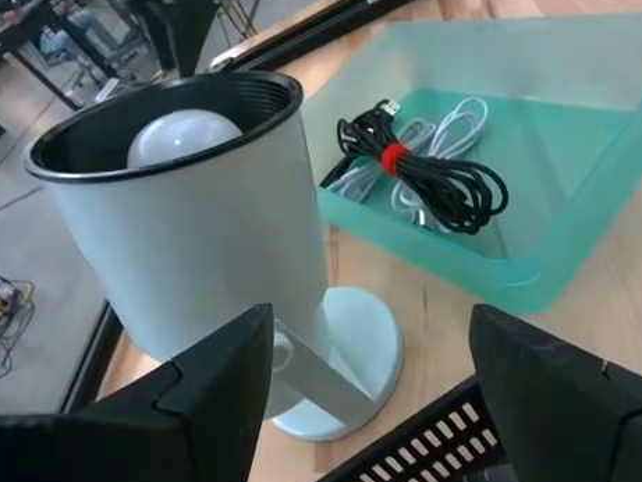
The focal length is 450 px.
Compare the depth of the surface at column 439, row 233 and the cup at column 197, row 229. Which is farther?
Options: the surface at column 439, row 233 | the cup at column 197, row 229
the surface at column 439, row 233
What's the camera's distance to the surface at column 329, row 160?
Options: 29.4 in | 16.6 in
16.6 in
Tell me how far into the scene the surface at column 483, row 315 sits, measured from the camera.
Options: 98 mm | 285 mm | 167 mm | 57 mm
98 mm
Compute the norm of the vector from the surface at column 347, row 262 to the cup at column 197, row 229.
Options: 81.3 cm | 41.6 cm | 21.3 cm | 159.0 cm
21.3 cm
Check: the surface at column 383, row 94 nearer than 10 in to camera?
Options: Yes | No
No
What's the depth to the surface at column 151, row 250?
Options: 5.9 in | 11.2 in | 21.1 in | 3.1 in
5.9 in
